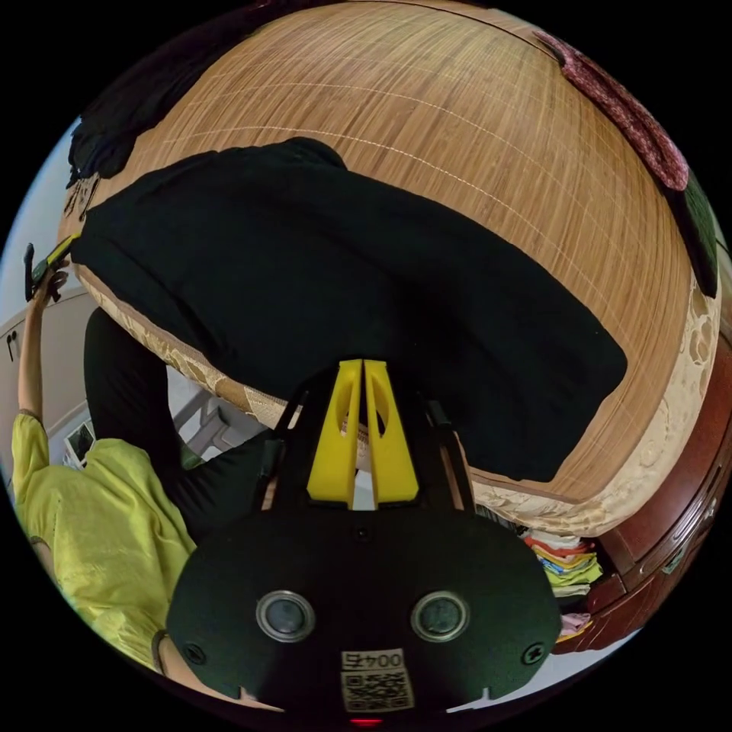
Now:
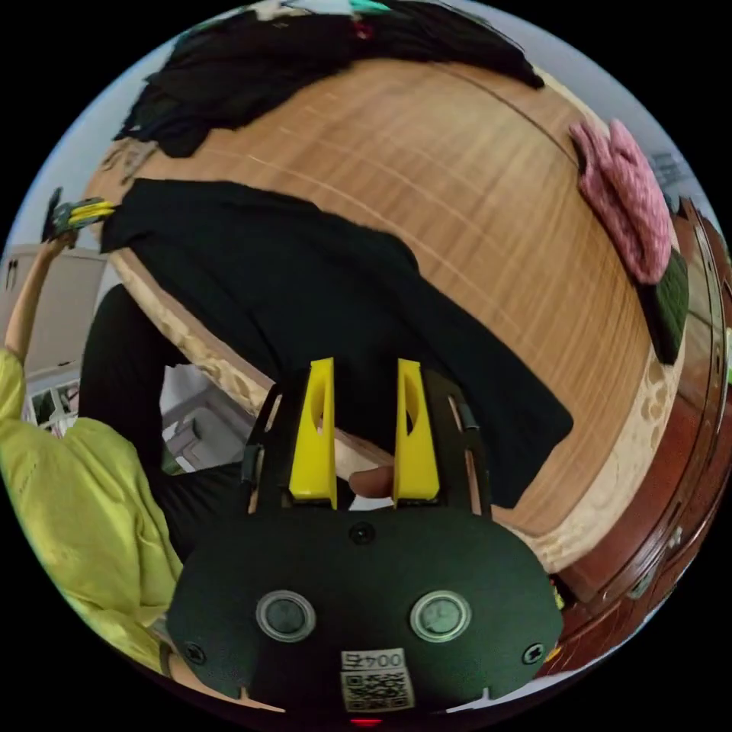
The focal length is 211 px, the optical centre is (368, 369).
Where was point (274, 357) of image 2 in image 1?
[211, 333]
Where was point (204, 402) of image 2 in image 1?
hidden
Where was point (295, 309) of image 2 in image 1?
[217, 269]
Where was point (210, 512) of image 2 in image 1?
[213, 504]
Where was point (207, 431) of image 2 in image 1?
[233, 417]
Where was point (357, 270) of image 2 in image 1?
[272, 196]
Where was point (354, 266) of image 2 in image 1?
[269, 193]
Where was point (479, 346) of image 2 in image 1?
[475, 253]
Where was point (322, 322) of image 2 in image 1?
[245, 274]
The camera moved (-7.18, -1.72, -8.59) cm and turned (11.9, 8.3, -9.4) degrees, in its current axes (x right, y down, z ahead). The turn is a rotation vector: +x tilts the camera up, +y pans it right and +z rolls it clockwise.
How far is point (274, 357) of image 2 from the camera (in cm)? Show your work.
Match in image 1: (211, 333)
Lens distortion: too large to triangulate
Depth by eye ≈ 26.4 cm
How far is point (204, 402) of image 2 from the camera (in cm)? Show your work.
Match in image 1: hidden, so can't triangulate
Depth by eye ≈ 72.1 cm
